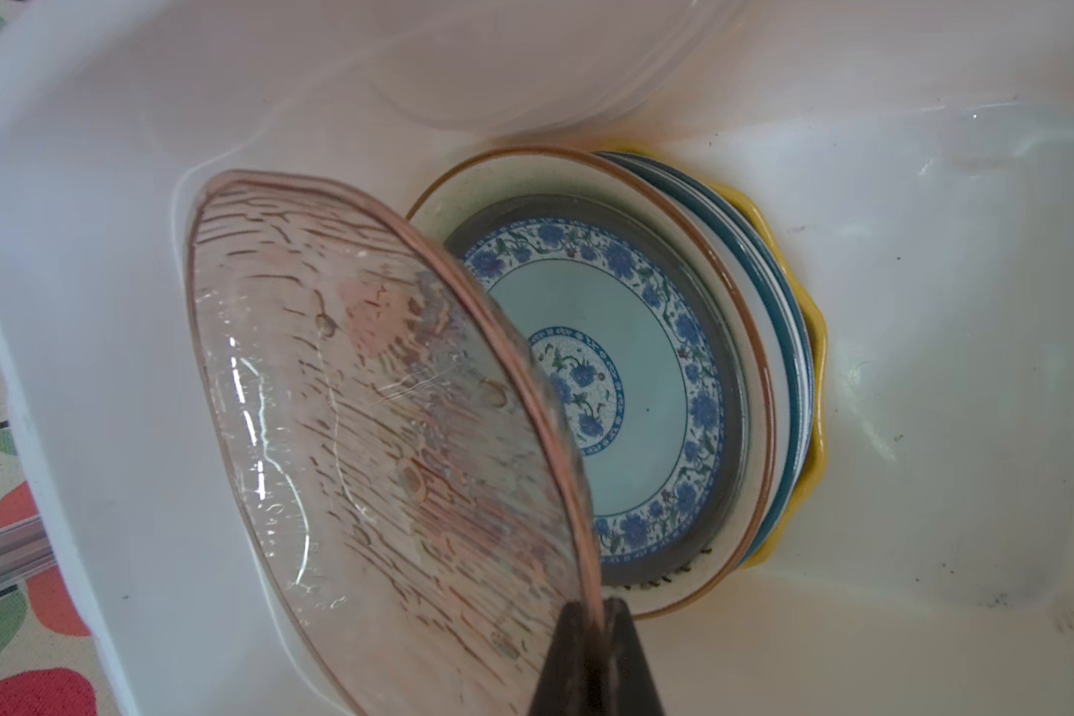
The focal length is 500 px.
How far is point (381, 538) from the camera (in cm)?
14.4
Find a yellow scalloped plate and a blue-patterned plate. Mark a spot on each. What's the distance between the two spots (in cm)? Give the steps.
Yellow scalloped plate: at (816, 462), depth ≈ 19.5 cm
Blue-patterned plate: at (611, 310), depth ≈ 19.3 cm
Difference across the image ≈ 9.7 cm
Depth difference = 19.5 − 19.3 = 0.2 cm
Distance = √(difference across the image² + depth difference²) = √(9.7² + 0.2²) = 9.7 cm
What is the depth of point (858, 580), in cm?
22.4
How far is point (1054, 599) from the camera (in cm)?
19.0
